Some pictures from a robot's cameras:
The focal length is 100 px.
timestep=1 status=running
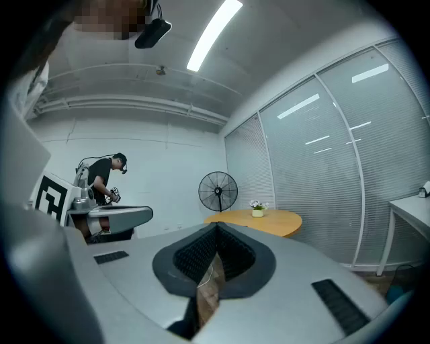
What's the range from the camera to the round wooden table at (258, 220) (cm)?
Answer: 89 centimeters.
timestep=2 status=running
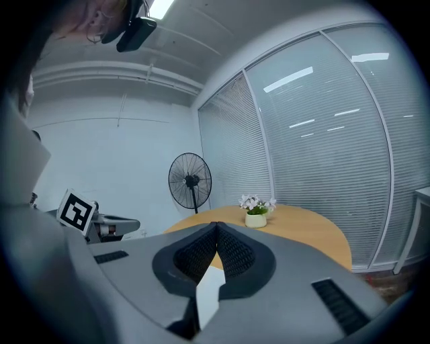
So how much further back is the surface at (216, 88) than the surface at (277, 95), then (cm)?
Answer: 60 centimeters.
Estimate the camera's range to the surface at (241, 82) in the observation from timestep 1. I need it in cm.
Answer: 193 centimeters.
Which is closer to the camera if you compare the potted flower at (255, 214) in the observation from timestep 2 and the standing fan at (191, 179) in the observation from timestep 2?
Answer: The potted flower.
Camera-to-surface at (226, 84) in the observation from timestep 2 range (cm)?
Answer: 122 centimeters.
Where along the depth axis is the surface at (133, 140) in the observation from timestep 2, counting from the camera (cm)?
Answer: 128 centimeters.
